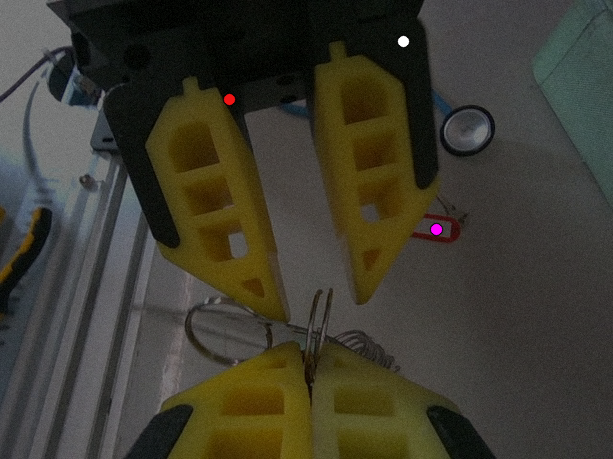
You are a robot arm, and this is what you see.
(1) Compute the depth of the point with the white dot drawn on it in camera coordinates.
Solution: 0.086 m
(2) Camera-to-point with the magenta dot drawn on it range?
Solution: 0.310 m
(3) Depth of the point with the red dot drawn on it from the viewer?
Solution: 0.107 m
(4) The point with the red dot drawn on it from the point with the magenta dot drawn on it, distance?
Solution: 0.244 m
